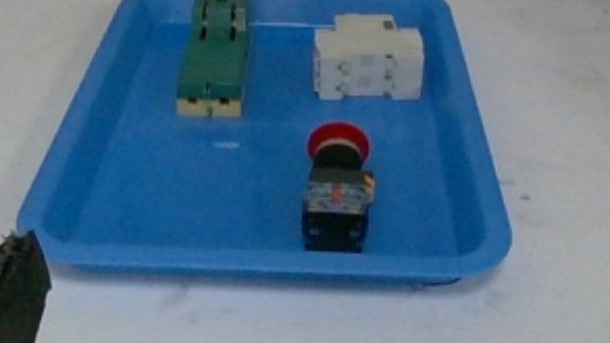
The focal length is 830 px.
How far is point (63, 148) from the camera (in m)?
0.494
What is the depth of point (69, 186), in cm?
48.3
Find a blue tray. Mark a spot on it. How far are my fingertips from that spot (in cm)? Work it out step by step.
Where the fingertips would meet: at (365, 245), depth ~ 10.2 cm
Blue tray: at (142, 188), depth ~ 51.5 cm
Forward = object depth - fingertip depth = 51.5 - 10.2 = 41.3 cm
Right of the fingertips ~ -10.2 cm
Down from the fingertips ~ 5.2 cm
Distance = sqrt(forward**2 + right**2 + down**2) = sqrt(41.3**2 + (-10.2)**2 + 5.2**2) = 42.9 cm
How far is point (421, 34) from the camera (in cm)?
66.1
